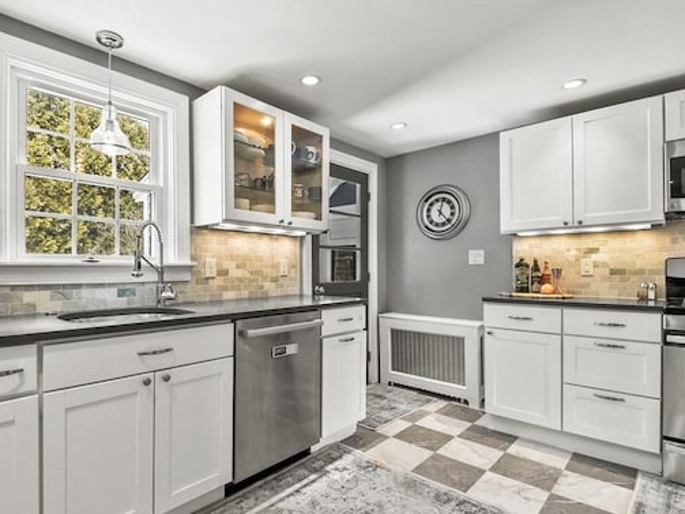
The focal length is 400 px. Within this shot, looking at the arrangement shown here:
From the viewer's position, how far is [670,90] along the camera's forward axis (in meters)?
2.89

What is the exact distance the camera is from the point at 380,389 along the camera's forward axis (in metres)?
3.95

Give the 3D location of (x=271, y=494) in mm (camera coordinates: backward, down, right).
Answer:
(-2050, 1253, -378)

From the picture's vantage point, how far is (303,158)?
2.96 metres

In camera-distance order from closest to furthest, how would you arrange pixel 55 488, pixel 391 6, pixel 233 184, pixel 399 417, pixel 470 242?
pixel 55 488 < pixel 391 6 < pixel 233 184 < pixel 399 417 < pixel 470 242

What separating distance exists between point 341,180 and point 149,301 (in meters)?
2.22

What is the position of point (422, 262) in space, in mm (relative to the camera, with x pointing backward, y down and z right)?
(-4172, 61, 806)

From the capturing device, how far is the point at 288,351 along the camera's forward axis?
2243mm

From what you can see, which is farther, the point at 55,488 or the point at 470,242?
the point at 470,242

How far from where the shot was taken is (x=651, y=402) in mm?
2441

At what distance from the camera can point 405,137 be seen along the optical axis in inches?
149

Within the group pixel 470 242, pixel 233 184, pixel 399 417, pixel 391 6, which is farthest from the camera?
pixel 470 242

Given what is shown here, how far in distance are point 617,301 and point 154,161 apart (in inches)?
121

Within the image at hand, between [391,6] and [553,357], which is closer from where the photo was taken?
[391,6]

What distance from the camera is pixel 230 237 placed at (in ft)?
9.08

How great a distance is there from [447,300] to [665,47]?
7.82ft

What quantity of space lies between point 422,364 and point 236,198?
2.45 metres

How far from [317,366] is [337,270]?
1.46 meters

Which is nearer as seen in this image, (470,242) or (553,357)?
(553,357)

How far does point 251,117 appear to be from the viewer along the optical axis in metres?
2.58

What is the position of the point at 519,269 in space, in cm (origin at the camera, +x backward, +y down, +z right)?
(-341, 11, 144)

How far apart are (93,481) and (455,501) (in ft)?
5.58

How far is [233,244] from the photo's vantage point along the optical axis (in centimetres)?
278
